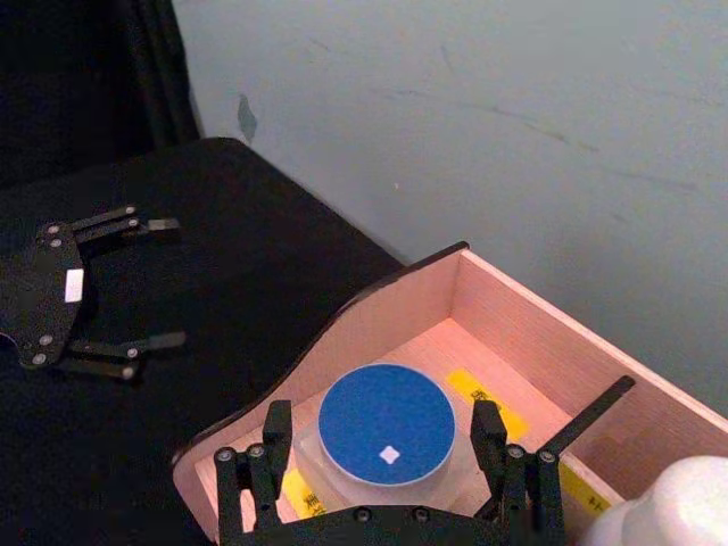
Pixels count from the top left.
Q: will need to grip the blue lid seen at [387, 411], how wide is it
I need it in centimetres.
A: 5.2
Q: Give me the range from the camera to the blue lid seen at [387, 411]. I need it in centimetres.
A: 17.0
